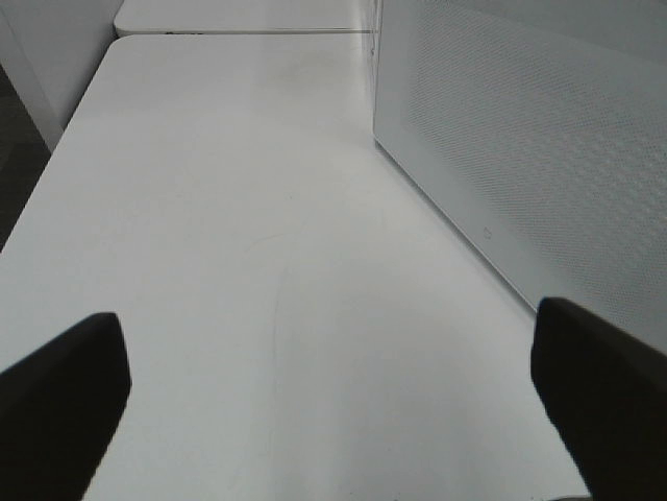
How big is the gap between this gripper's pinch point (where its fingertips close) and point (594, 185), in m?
0.241

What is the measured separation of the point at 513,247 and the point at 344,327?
0.467 feet

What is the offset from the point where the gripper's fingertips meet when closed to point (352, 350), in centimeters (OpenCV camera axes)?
(1.6, 5.9, 26.1)

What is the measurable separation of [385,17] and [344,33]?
26.7 centimetres

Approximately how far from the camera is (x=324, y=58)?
0.645 m

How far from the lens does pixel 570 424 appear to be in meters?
0.108

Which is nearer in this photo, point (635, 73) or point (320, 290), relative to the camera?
point (635, 73)

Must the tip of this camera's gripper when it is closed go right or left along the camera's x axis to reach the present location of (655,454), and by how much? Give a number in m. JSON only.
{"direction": "right", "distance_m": 0.051}

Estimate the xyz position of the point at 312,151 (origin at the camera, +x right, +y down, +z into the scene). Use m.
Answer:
(-0.020, -0.079, 0.532)

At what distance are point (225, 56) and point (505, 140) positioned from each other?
425mm

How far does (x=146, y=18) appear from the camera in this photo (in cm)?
72.2

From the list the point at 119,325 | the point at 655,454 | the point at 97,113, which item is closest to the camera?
the point at 655,454

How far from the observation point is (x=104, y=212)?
1.582 ft

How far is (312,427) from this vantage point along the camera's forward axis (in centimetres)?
34.6

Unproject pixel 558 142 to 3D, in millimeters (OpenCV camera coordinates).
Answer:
(137, -51, 313)

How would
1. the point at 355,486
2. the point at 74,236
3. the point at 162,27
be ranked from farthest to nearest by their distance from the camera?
the point at 162,27, the point at 74,236, the point at 355,486

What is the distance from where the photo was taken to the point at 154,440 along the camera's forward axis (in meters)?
0.342

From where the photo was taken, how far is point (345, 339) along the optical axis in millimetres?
388

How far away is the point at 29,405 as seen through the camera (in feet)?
0.280

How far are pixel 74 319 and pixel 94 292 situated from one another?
0.088 feet

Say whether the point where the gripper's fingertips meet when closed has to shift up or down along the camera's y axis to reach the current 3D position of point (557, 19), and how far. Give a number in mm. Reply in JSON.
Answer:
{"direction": "up", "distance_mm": 144}

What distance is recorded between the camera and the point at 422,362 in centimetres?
37.4

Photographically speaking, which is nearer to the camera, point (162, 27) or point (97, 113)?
point (97, 113)

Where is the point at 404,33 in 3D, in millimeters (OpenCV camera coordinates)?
(59, -155, 415)

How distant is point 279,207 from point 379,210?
0.093 m

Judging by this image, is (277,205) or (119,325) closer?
(119,325)
